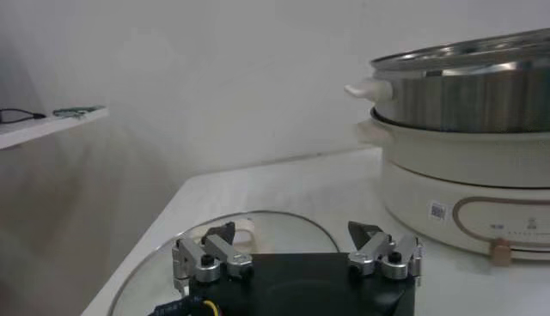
the cover at x=284, y=232 depth: 16.7 inches
range to the spot at x=381, y=209: 17.5 inches
true distance the cover at x=284, y=232 to the spot at x=312, y=213: 2.7 inches
the spot at x=537, y=151 distance from the spot at x=454, y=221: 4.1 inches
farther object (the spot at x=250, y=161 | the spot at x=454, y=221): the spot at x=250, y=161
viewer distance to the spot at x=112, y=96: 26.8 inches
farther item, the spot at x=312, y=213 vs the spot at x=537, y=151: the spot at x=312, y=213
the spot at x=506, y=117 depth estimate: 9.7 inches
